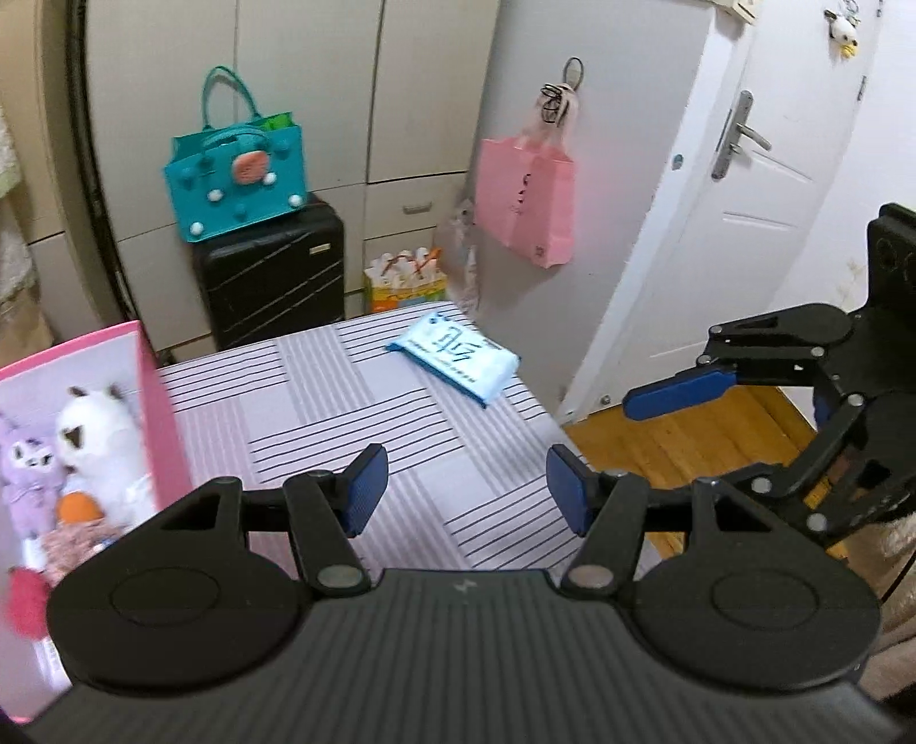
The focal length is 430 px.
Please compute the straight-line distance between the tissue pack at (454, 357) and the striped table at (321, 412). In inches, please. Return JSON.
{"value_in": 6}
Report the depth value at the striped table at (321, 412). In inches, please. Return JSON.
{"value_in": 15}
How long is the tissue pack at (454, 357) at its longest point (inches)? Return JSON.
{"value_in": 4}
